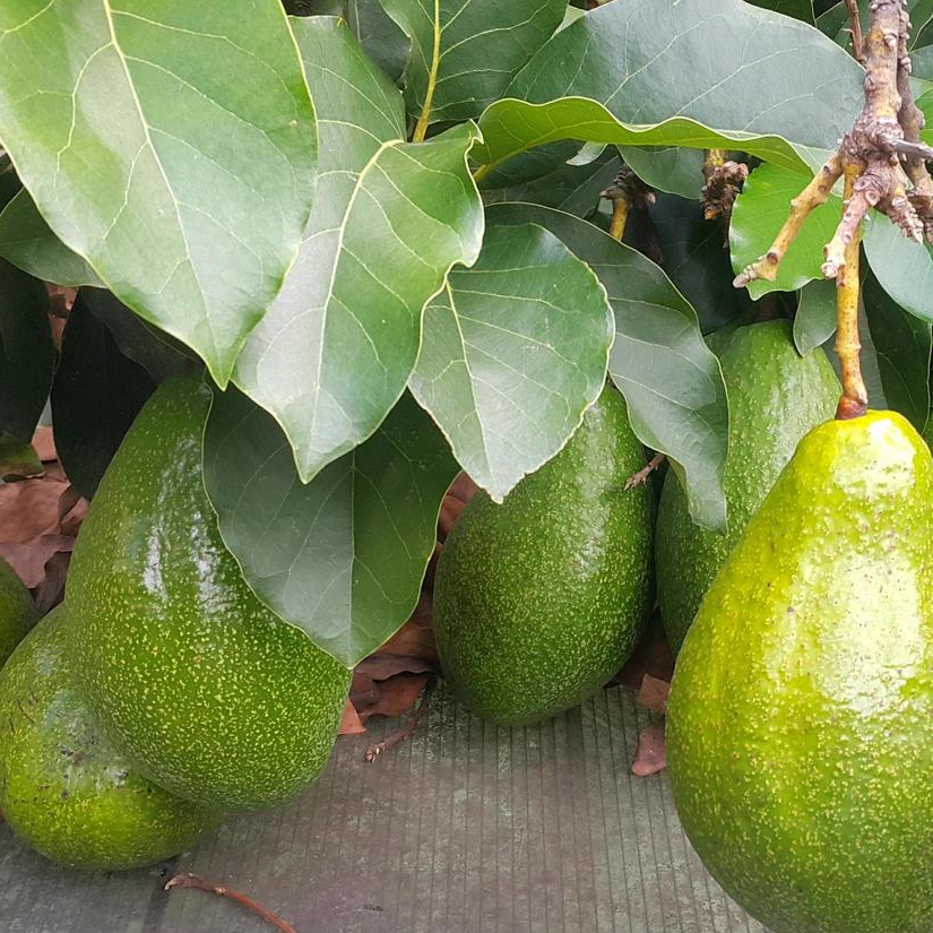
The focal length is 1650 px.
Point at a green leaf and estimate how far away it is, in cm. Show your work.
Position in the image: (682, 80)
Edges: (481, 117), (863, 77)
Size in pixels = √((863 − 481)² + (117 − 77)²) = 384 px
Actual size ≈ 10.9 cm
Distance from the camera = focal length × actual size / size in pixels = 1650 × 10.9 / 384 = 46.8 cm
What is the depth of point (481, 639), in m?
0.58
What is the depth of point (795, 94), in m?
0.47
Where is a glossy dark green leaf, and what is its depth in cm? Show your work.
Position in the image: (650, 354)
Edges: (552, 208), (725, 520)
Size in pixels = √((725 − 552)² + (520 − 208)²) = 357 px
Actual size ≈ 10.8 cm
Distance from the camera = focal length × actual size / size in pixels = 1650 × 10.8 / 357 = 49.9 cm
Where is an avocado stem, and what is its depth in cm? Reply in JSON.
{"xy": [255, 909], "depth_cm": 54.3}
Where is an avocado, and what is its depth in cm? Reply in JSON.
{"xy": [839, 702], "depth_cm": 41.1}
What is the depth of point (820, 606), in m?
0.42
